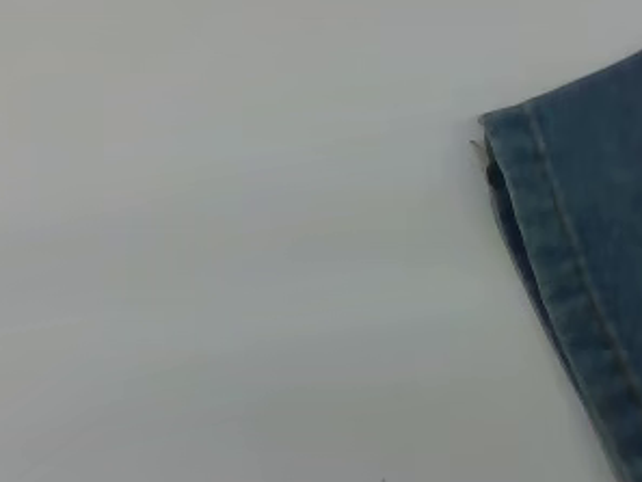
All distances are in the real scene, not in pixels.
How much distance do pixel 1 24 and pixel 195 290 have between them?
5.64 inches

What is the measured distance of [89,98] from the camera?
48.9 centimetres

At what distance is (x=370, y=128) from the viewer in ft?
1.562

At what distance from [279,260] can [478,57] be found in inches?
4.50

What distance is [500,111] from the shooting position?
0.476m

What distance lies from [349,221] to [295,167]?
3.0 cm

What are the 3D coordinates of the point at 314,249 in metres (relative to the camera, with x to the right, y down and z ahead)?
(-0.002, 0.003, 0.448)

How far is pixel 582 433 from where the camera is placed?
1.326 ft

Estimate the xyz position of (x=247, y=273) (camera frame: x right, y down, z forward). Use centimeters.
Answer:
(-2.4, 1.1, 44.3)

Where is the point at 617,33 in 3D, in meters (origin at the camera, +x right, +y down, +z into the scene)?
(0.111, -0.078, 0.497)

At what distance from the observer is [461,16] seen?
0.505m

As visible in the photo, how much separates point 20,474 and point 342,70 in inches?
7.42

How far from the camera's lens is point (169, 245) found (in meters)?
0.450

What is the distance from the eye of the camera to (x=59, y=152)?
0.475 meters

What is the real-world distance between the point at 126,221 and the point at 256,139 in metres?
0.055

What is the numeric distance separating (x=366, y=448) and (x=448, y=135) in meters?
0.127

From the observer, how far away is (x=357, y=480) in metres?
0.398

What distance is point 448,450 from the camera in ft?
1.320
